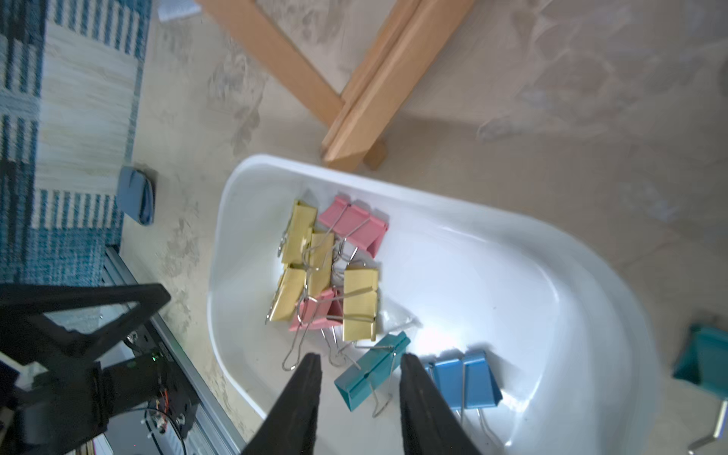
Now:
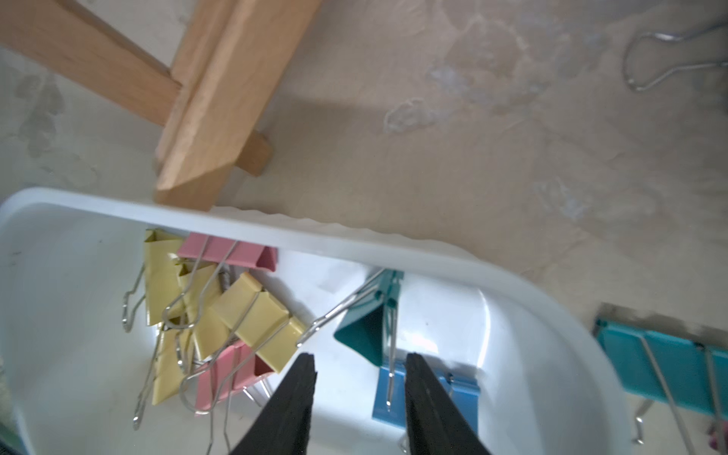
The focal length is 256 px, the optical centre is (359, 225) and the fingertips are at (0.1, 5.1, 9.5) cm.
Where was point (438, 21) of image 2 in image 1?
[531, 55]
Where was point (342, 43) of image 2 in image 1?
[450, 75]
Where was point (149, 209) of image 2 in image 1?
[322, 170]
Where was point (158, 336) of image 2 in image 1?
[284, 271]
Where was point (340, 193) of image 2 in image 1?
[435, 187]
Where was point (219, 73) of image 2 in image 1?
[374, 91]
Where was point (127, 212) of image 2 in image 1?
[309, 171]
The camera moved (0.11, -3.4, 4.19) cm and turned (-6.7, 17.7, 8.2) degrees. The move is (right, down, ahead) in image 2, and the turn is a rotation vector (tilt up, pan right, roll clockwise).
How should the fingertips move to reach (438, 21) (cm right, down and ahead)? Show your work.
In image 1: (531, 55)
Lens distortion: small, but non-square pixels can throw off triangulation
Depth by eye: about 11.6 cm
Right of the camera: about 3.6 cm
Down from the camera: about -8.6 cm
From the fingertips = (right, down, depth) - fingertips = (3.6, -8.6, 11.6) - (0.1, 5.1, 9.5) = (3.5, -13.7, 2.1) cm
Is that point where the fingertips would close? no
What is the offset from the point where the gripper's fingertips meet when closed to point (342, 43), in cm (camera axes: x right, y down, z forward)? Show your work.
In image 1: (450, 75)
Lens distortion: small
Without the rotation = (450, 75) rotated by (6.7, -17.7, -8.2) degrees = (347, 34)
Disparity in y = 34 - 43 = -9 px, too small to triangulate
Depth by eye: about 12.7 cm
Right of the camera: about -0.8 cm
Down from the camera: about -8.4 cm
From the fingertips = (right, down, depth) - fingertips = (-0.8, -8.4, 12.7) - (0.1, 5.1, 9.5) = (-0.9, -13.5, 3.2) cm
Is that point where the fingertips would close? no
